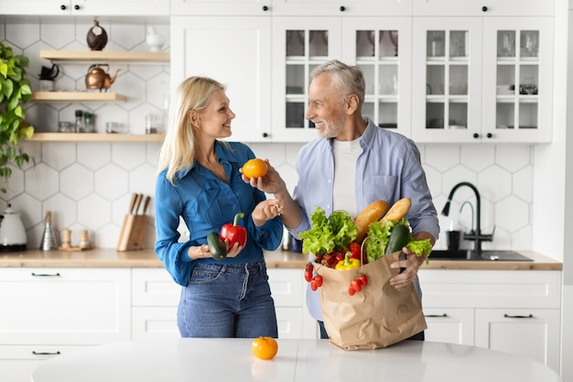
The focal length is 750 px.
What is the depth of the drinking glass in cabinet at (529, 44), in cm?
402.0
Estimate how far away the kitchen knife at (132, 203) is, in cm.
435.2
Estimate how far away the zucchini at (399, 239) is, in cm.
213.5
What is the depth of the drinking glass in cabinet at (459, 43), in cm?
402.7
